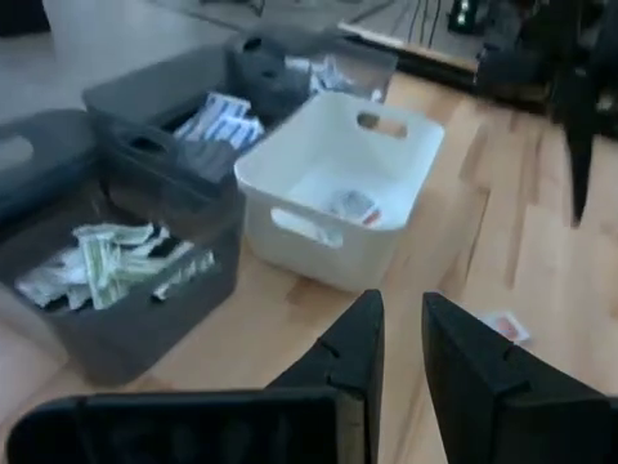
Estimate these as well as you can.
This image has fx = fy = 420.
Is the white bin seen at (326, 156) leftward or rightward of the gripper? Answer in a sentence.
Answer:
To grasp the white bin seen at (326, 156), the jaws have to slide left.
Would a 5 in advance of the TCP along its approach vector fall short of the grey bin seen at (65, 186)?
Answer:
Yes.
What's the camera's distance to the white bin seen at (326, 156)? Use inches. Answer in a sentence.
Answer:
Looking through the camera, the white bin seen at (326, 156) is about 16.1 in away.
left or right to line up w/ the grey bin seen at (65, 186)? Answer in a sentence.
Answer:
In the photo, the grey bin seen at (65, 186) is found to the left of the gripper.
